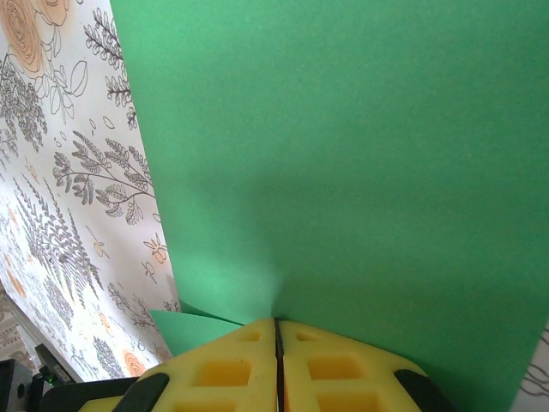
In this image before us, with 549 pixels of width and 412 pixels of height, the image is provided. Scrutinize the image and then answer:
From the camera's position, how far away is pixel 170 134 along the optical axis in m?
0.091

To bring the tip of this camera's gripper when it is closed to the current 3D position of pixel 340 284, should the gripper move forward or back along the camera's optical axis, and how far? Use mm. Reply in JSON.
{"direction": "back", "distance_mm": 23}

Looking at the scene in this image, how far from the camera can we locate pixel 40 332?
0.455m

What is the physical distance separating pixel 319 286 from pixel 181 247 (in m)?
0.052

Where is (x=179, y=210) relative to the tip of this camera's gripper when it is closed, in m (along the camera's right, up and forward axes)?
(-0.030, 0.034, 0.007)

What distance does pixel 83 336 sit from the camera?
27.3 cm

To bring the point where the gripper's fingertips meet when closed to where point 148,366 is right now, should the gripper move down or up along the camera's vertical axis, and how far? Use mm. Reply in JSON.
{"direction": "down", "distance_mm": 53}

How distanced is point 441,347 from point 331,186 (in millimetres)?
36

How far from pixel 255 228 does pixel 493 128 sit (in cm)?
5.3

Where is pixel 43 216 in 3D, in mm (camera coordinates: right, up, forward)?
(-155, -7, 220)

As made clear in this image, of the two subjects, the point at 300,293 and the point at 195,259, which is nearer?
the point at 300,293

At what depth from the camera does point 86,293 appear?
0.217 metres

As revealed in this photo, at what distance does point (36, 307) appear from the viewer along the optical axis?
1.295 feet

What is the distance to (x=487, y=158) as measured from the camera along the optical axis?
4.6 cm

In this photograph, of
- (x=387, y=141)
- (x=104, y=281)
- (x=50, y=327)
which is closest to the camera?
(x=387, y=141)

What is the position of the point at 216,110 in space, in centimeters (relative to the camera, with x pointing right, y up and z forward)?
(-1.4, 2.2, 7.5)

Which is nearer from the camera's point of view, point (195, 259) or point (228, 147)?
point (228, 147)

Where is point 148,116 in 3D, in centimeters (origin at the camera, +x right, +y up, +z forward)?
(-3.7, 2.6, 9.5)

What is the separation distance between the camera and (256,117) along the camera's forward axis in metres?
0.069

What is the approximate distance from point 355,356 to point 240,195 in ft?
0.143

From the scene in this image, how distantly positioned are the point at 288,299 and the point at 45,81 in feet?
0.447

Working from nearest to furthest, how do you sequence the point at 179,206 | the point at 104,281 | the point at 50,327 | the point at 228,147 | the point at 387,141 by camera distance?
the point at 387,141 < the point at 228,147 < the point at 179,206 < the point at 104,281 < the point at 50,327

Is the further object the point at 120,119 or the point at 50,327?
the point at 50,327

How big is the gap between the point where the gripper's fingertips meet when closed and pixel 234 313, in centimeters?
1.6

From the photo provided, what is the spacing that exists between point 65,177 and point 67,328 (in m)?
0.215

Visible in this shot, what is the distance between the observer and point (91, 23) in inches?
3.93

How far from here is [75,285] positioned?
0.749 feet
